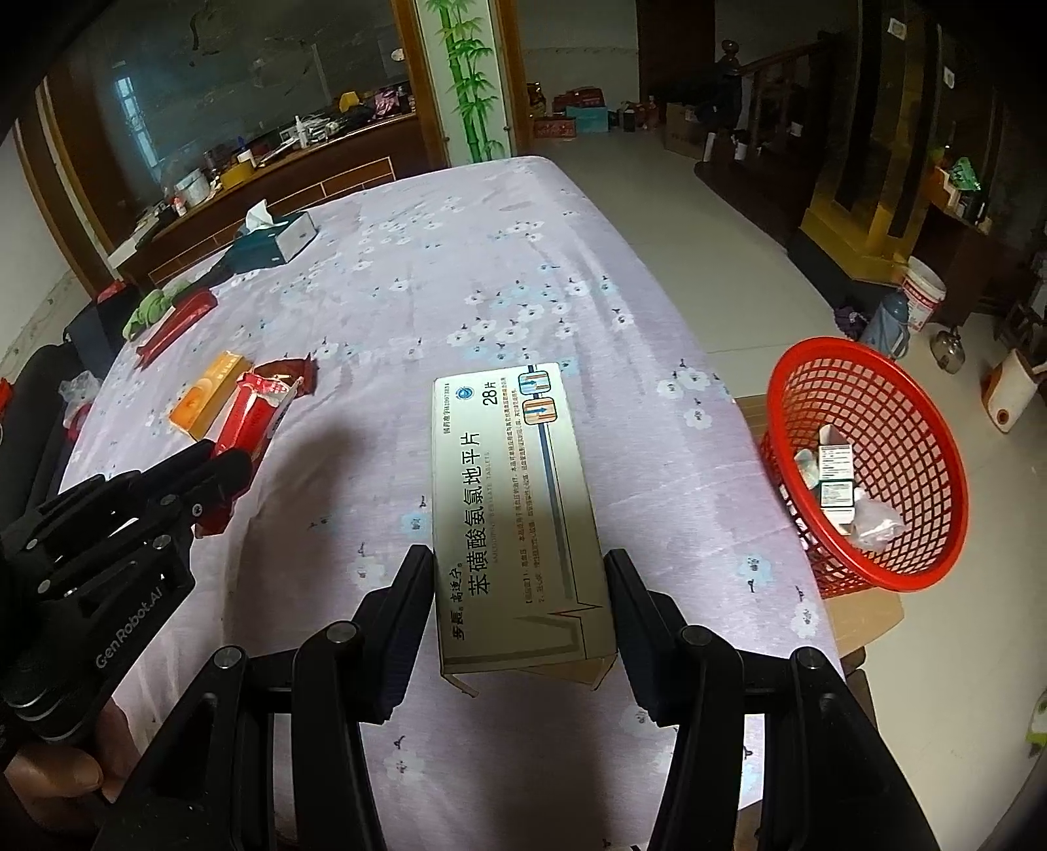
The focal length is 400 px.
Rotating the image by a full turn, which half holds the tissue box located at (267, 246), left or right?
left
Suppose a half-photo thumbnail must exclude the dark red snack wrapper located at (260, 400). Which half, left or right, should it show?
right
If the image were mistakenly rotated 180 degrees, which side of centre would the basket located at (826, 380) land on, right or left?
left
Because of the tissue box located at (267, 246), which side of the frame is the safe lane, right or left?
right
